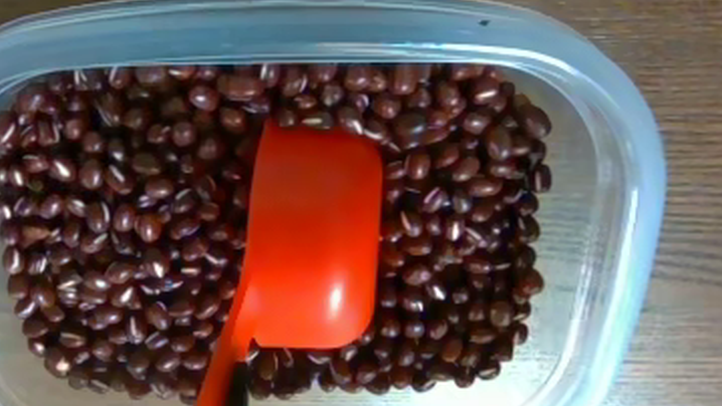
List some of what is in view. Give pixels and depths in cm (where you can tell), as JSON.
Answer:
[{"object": "red scoop", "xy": [314, 242], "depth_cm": 14.4}, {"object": "clear plastic tub", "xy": [638, 214]}, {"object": "beans", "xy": [99, 232], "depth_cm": 15.0}]

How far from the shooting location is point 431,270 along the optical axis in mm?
176

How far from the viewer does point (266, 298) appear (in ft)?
0.48

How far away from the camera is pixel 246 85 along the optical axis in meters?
0.14

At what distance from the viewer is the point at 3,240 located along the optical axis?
0.15 metres

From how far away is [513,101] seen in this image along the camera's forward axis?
16.3cm

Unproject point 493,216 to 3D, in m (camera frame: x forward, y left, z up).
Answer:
(0.174, -0.033, -0.003)

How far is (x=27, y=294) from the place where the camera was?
0.16 m

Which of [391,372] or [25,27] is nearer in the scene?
[25,27]

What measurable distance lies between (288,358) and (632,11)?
0.460 ft

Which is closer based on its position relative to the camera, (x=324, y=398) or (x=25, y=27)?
(x=25, y=27)

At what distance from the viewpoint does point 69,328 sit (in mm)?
162

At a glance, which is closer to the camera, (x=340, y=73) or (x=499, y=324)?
(x=340, y=73)

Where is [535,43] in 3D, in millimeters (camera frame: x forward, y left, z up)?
(129, -31, 29)

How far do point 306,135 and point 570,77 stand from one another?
5.5 cm

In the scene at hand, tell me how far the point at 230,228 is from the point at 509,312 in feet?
0.25

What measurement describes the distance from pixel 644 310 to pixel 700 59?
8.7 centimetres

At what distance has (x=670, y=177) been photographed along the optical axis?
0.23 metres
